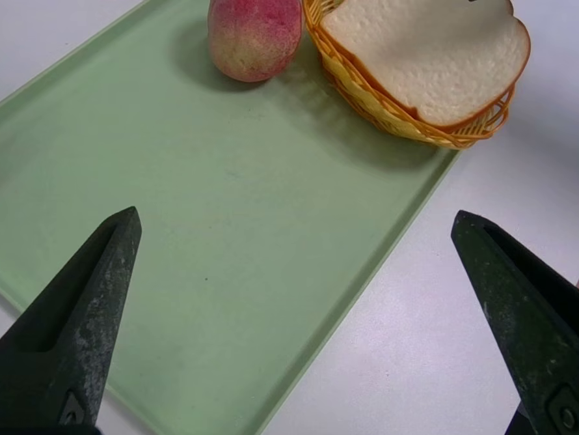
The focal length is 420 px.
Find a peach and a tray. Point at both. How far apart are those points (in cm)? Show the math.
Peach: at (254, 27), depth ≈ 27.9 cm
Tray: at (278, 193), depth ≈ 31.0 cm
Gap across the image ≈ 10.9 cm
Depth gap = 31.0 - 27.9 = 3.1 cm
Total distance = sqrt(gap across the image^2 + depth gap^2) = sqrt(10.9^2 + 3.1^2) = 11.3 cm
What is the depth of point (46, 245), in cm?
26.8
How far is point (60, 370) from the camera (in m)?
0.071
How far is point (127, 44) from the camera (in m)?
0.324
